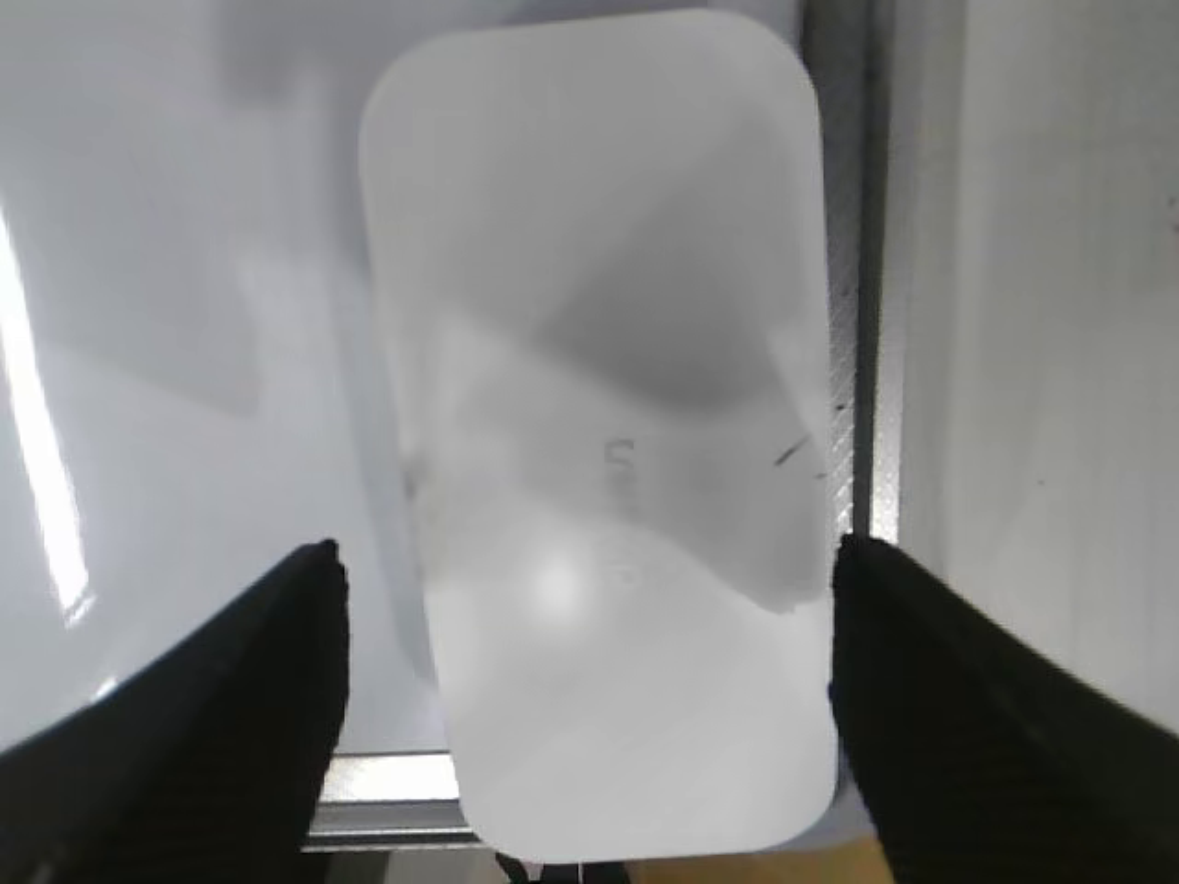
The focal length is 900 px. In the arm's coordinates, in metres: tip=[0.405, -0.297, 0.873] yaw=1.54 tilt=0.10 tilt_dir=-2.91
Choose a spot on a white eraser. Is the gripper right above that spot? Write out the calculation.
White eraser: at (599, 424)
Spot straight below the gripper: (585, 563)
Offset right in the picture ≈ 0.002 m
Offset up in the picture ≈ 0.021 m
Picture right, in the arm's axes = (cos(yaw), sin(yaw)) = (cos(1.54), sin(1.54)) = (0.031, 1.000)
Picture up, in the arm's axes = (-sin(yaw), cos(yaw)) = (-1.000, 0.031)
Move = offset right × picture right + offset up × picture up = 0.002 × (0.031, 1.000) + 0.021 × (-1.000, 0.031) = (-0.021, 0.003) m
New position = tip + move = (0.405, -0.297) + (-0.021, 0.003) = (0.384, -0.294) m
Distance to move = √((-0.021)² + 0.003²) = 0.021 m
Lined up (within 0.02 m)? 0.021 ≥ 0.02, so no
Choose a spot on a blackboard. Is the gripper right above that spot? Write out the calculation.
Blackboard: at (166, 369)
Spot straight below the gripper: (585, 563)
Offset right in the picture ≈ -0.073 m
Offset up in the picture ≈ 0.018 m
Picture right, in the arm's axes = (cos(yaw), sin(yaw)) = (cos(1.54), sin(1.54)) = (0.031, 1.000)
Picture up, in the arm's axes = (-sin(yaw), cos(yaw)) = (-1.000, 0.031)
Move = offset right × picture right + offset up × picture up = -0.073 × (0.031, 1.000) + 0.018 × (-1.000, 0.031) = (-0.020, -0.072) m
New position = tip + move = (0.405, -0.297) + (-0.020, -0.072) = (0.385, -0.369) m
Distance to move = √((-0.020)² + (-0.072)²) = 0.075 m
Lined up (within 0.02 m)? 0.075 ≥ 0.02, so no
